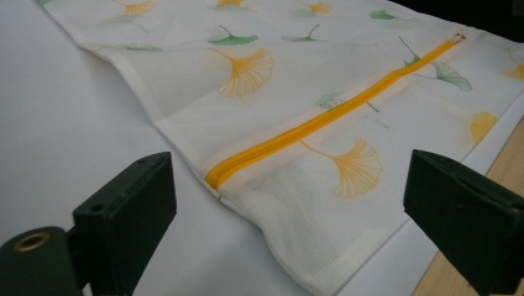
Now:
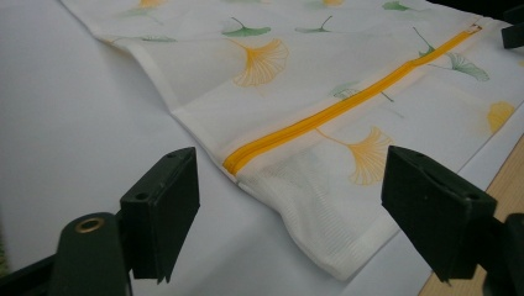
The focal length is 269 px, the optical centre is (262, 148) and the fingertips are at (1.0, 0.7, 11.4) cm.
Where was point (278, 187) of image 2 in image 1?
[261, 202]
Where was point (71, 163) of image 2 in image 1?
[46, 178]
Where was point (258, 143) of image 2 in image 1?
[242, 156]
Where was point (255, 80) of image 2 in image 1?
[240, 91]
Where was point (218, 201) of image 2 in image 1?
[199, 216]
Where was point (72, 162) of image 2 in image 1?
[47, 177]
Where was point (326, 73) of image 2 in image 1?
[312, 83]
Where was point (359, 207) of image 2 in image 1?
[342, 222]
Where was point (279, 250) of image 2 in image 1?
[260, 268]
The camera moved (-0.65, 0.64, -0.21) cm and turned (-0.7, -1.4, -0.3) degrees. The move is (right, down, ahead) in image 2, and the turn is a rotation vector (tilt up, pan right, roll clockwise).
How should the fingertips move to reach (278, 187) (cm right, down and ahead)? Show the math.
In image 1: (261, 202)
Lens distortion: small
Without the rotation = (261, 202) rotated by (0.7, 1.4, 0.3) degrees = (267, 199)
Disparity in y = 199 - 187 = 12 px
Pixels from centre = 199 - 148 = 51 px
Depth = (focal length * move down - pixels from centre * move ahead) / disparity = (269 * 0.64 - 51 * (-0.21)) / 12 = (172.16 - (-10.71)) / 12 = 182.87 / 12 = 15.2 cm
Right of the camera = (x - centre x) * depth / focal length = (278 - 262) * 15.2 / 269 = 0.9 cm
Down from the camera = (y - centre y) * depth / focal length = (187 - 148) * 15.2 / 269 = 2.2 cm
From the fingertips = (right, down, depth) - fingertips = (0.9, 2.2, 15.2) - (1.0, 0.7, 11.4) = (-0.1, 1.5, 3.8) cm
Between the fingers? no
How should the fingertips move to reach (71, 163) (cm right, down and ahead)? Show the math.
In image 1: (46, 178)
Lens distortion: small
Without the rotation = (46, 178) rotated by (0.7, 1.4, 0.3) degrees = (57, 173)
Disparity in x = 57 - 71 = -14 px
Pixels from centre = 57 - 262 = -205 px
Depth = (focal length * move right - pixels from centre * move ahead) / disparity = (269 * (-0.65) - (-205) * (-0.21)) / (-14) = (-174.85 - 43.05) / (-14) = -217.9 / (-14) = 15.6 cm
Right of the camera = (x - centre x) * depth / focal length = (71 - 262) * 15.6 / 269 = -11.1 cm
Down from the camera = (y - centre y) * depth / focal length = (163 - 148) * 15.6 / 269 = 0.9 cm
From the fingertips = (right, down, depth) - fingertips = (-11.1, 0.9, 15.6) - (1.0, 0.7, 11.4) = (-12.1, 0.2, 4.2) cm
Between the fingers? no
